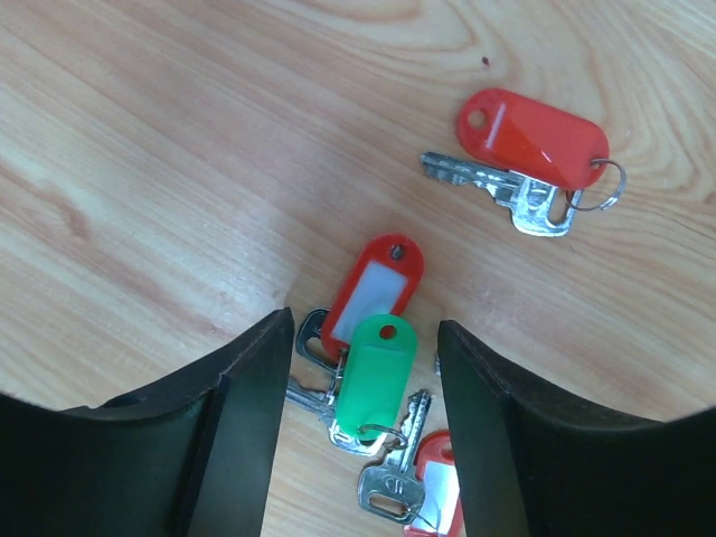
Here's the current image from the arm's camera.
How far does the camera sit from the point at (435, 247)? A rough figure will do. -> Approx. 147 millimetres.
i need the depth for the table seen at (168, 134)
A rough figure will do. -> Approx. 141 millimetres.
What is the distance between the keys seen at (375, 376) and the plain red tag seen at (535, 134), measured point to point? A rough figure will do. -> Approx. 94 millimetres.
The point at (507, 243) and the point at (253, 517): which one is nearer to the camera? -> The point at (253, 517).
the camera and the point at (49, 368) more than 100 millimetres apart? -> Yes.
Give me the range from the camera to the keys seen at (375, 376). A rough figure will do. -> Approx. 150 millimetres.
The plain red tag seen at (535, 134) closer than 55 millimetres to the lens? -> No.
